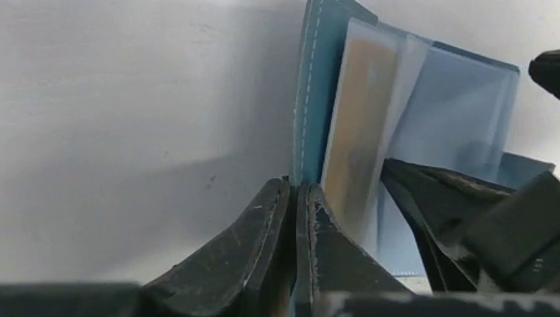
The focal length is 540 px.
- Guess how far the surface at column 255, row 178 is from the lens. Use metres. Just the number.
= 0.192
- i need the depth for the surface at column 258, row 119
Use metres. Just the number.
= 0.187
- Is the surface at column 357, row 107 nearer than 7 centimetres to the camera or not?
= no
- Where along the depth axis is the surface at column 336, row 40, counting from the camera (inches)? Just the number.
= 6.1
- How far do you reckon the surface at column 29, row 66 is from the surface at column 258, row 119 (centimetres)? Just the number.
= 7.3
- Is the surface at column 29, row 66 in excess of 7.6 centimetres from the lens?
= yes
